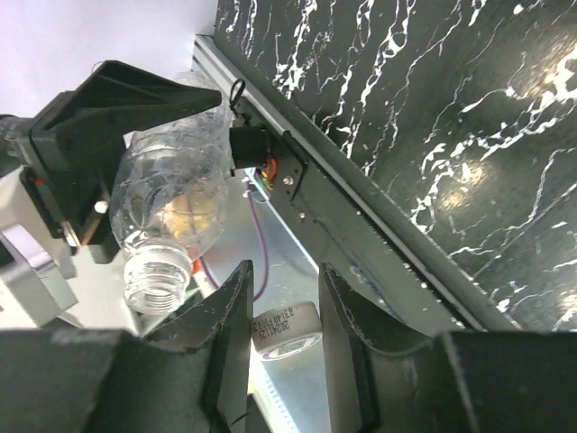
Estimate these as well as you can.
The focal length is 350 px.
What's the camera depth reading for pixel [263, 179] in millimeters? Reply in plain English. Its depth is about 595 mm.
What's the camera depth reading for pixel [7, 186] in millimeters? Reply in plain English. Its depth is about 182 mm.
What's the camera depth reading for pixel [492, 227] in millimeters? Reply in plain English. Its depth is about 306 mm.
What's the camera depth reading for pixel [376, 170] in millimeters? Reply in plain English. Its depth is about 398 mm.
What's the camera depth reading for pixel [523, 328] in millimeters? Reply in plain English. Its depth is about 301 mm.
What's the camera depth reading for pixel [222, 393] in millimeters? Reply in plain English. Its depth is about 64 mm.
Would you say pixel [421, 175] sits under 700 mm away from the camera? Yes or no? yes
